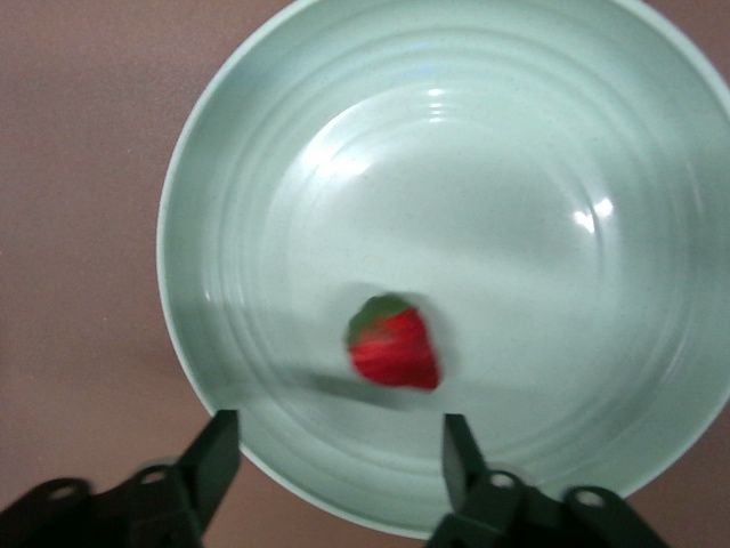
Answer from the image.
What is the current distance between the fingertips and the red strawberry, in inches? ~1.6 inches
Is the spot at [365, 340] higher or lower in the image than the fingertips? higher
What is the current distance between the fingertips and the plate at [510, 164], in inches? ~4.7 inches
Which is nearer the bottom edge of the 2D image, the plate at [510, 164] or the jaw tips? the jaw tips
